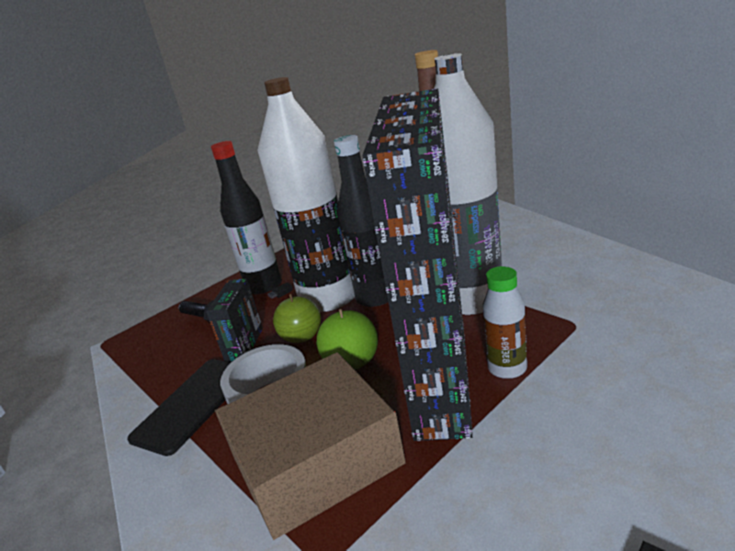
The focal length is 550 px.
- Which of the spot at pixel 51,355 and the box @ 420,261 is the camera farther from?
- The spot at pixel 51,355, I'd say.
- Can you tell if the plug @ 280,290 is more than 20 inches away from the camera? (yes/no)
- Yes
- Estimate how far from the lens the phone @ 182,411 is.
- I'd say 24.8 inches.
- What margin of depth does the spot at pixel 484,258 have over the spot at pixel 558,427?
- Looks like 6.0 inches.
